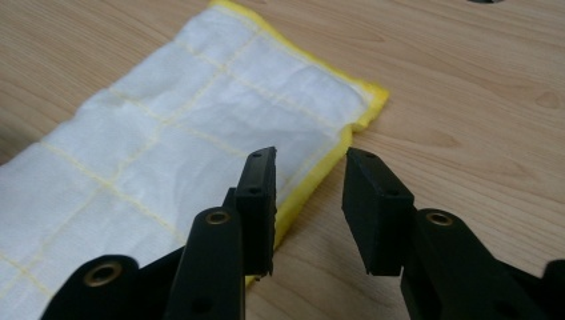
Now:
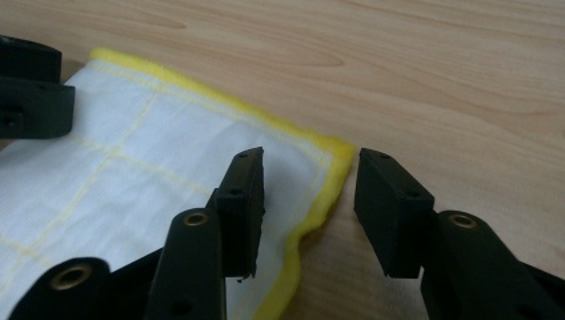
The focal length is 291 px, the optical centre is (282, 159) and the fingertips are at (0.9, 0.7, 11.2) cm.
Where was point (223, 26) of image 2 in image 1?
[295, 5]
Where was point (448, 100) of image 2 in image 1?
[457, 72]
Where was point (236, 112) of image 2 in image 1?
[309, 61]
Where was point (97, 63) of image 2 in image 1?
[215, 7]
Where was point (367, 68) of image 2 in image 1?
[400, 45]
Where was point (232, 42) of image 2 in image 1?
[302, 17]
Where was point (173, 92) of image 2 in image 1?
[267, 37]
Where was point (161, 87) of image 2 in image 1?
[259, 31]
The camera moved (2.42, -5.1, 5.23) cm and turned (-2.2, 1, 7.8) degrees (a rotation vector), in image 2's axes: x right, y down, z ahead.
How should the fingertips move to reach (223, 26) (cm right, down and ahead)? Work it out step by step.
Same point in image 1: (295, 5)
Lens distortion: small
Without the rotation = (295, 5) rotated by (2.2, -1, -7.8) degrees = (268, -10)
Shift in x = 268 - 223 = 45 px
Pixels from centre = 268 - 282 = -14 px
Depth = (focal length · move right - pixels from centre · move ahead) / shift = (291 · 2.42 - (-14) · 5.23) / 45 = (704.22 - (-73.22)) / 45 = 777.44 / 45 = 17.3 cm
Right of the camera = (x - centre x) · depth / focal length = (223 - 282) · 17.3 / 291 = -3.5 cm
Down from the camera = (y - centre y) · depth / focal length = (26 - 159) · 17.3 / 291 = -7.9 cm
From the fingertips = (right, down, depth) - fingertips = (-3.5, -7.9, 17.3) - (0.9, 0.7, 11.2) = (-4.4, -8.6, 6.1) cm
Between the fingers? no
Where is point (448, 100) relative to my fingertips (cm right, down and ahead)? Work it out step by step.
Same point in image 1: (457, 72)
Lens distortion: small
Without the rotation = (457, 72) rotated by (2.2, -1, -7.8) degrees = (438, 38)
Shift in y = 38 - 100 = -62 px
Pixels from centre = 38 - 159 = -121 px
Depth = (focal length · move down - pixels from centre · move ahead) / shift = (291 · (-5.1) - (-121) · 5.23) / (-62) = (-1484.1 - (-632.83)) / (-62) = -851.27 / (-62) = 13.7 cm
Right of the camera = (x - centre x) · depth / focal length = (448 - 282) · 13.7 / 291 = 7.8 cm
Down from the camera = (y - centre y) · depth / focal length = (100 - 159) · 13.7 / 291 = -2.8 cm
From the fingertips = (right, down, depth) - fingertips = (7.8, -2.8, 13.7) - (0.9, 0.7, 11.2) = (6.9, -3.5, 2.5) cm
Between the fingers? no
